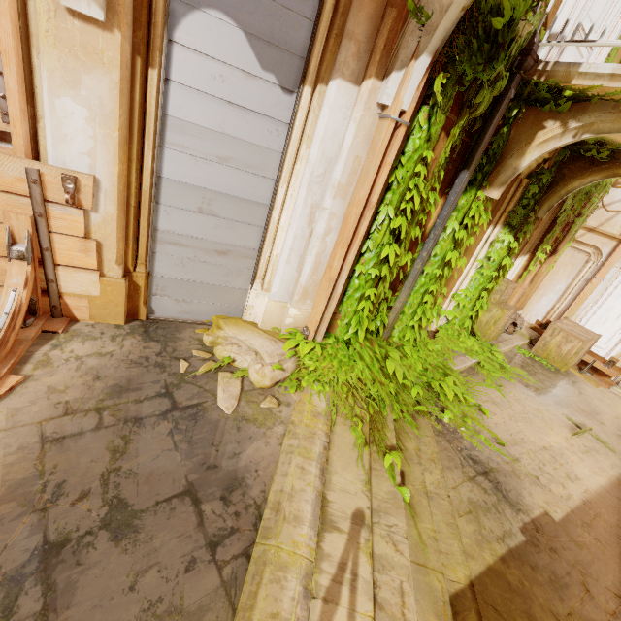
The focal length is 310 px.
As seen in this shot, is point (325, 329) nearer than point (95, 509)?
No

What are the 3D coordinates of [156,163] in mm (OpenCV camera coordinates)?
(-1494, -1428, 3016)

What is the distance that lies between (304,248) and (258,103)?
5.00 ft

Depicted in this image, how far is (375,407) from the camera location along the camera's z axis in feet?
12.6

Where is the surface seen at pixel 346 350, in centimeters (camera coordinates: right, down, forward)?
(49, 54, 418)

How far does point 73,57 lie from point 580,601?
21.6 ft

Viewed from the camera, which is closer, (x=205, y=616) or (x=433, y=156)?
(x=205, y=616)

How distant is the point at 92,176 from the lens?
278 centimetres

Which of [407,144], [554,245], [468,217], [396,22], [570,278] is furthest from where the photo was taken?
[570,278]

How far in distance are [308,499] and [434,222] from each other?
4.18 meters

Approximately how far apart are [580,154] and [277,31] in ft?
18.6

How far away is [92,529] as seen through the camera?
1935mm

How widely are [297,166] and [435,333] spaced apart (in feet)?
17.6

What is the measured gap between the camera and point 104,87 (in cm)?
253

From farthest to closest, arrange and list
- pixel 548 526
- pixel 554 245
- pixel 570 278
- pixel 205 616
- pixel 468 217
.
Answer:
pixel 570 278 > pixel 554 245 > pixel 468 217 > pixel 548 526 > pixel 205 616

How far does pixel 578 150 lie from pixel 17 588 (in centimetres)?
833

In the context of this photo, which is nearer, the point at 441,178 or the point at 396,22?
the point at 396,22

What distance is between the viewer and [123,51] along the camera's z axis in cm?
246

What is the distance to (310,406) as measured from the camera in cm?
335

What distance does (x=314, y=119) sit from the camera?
3.14 metres

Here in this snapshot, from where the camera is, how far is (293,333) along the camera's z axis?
164 inches

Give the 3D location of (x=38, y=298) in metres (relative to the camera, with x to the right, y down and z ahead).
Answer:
(-2.76, -0.12, 3.14)

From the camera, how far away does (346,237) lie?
135 inches
